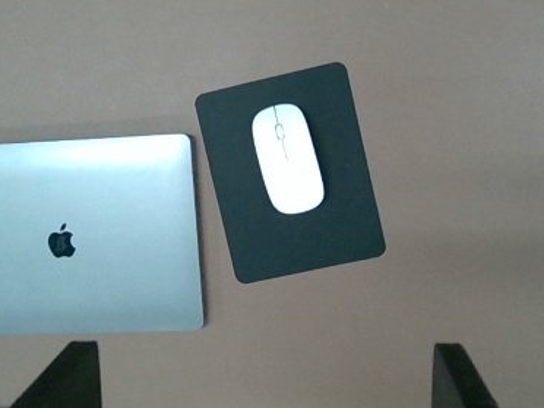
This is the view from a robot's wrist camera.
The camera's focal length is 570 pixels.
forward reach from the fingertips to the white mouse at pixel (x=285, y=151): 16.6 inches
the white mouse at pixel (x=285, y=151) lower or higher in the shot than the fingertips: higher
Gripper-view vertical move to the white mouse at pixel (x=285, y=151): up
